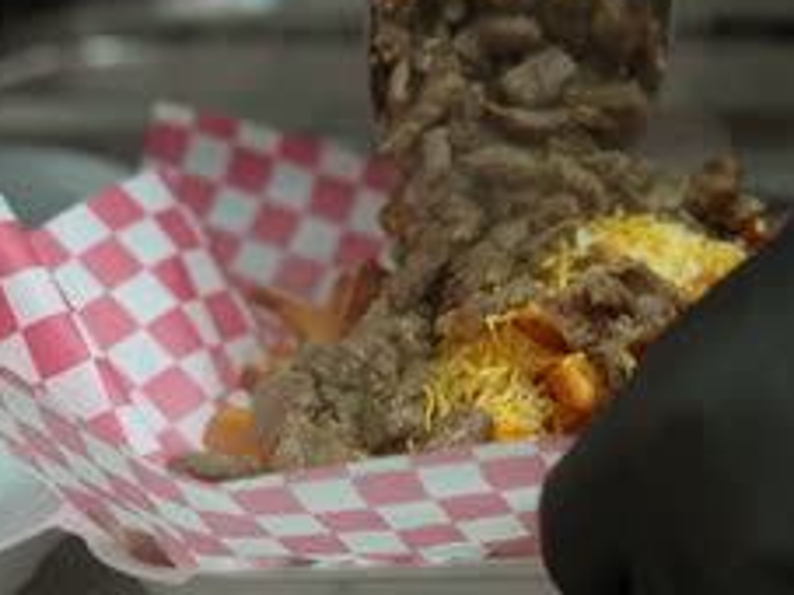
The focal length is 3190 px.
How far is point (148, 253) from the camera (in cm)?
83.5
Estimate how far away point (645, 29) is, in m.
0.839
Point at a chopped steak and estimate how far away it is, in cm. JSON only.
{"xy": [494, 169], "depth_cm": 80.7}
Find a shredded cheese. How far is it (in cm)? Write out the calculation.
Pixel: (526, 362)
Edge pixels: (428, 425), (690, 229)
Span in the image = √((690 - 428)² + (425 - 229)²) = 327 px
Physical span ≈ 7.8 cm
Distance = focal length · physical span / span in the image = 3190 · 7.8 / 327 = 76.1 cm
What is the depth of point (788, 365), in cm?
67.5
